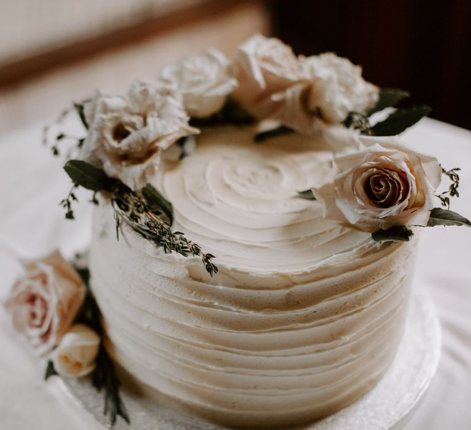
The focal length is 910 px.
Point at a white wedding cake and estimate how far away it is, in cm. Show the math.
Position in the image: (262, 288)
Opposite edges: (95, 224), (394, 347)
Apparent span = sqrt((394 - 95)**2 + (347 - 224)**2) = 323 px
True span ~ 19.3 cm
Depth = focal length * true span / apparent span = 910 * 19.3 / 323 = 54.4 cm
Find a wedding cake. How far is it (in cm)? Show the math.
Position in the image: (238, 238)
Opposite edges: (46, 370), (425, 112)
Apparent span = sqrt((425 - 46)**2 + (370 - 112)**2) = 458 px
True span ~ 27.9 cm
Depth = focal length * true span / apparent span = 910 * 27.9 / 458 = 55.4 cm
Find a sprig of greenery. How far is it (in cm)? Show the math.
Position in the image: (102, 360)
Opposite edges: (76, 267), (114, 424)
Apparent span = sqrt((114 - 76)**2 + (424 - 267)**2) = 162 px
True span ~ 10.7 cm
Depth = focal length * true span / apparent span = 910 * 10.7 / 162 = 60.1 cm
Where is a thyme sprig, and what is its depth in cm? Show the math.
Position in the image: (135, 210)
Opposite edges: (64, 166), (216, 266)
Apparent span = sqrt((216 - 64)**2 + (266 - 166)**2) = 182 px
True span ~ 11.1 cm
Depth = focal length * true span / apparent span = 910 * 11.1 / 182 = 55.5 cm
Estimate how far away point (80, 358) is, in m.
0.593
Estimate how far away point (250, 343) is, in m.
0.520
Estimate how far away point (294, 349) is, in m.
0.524
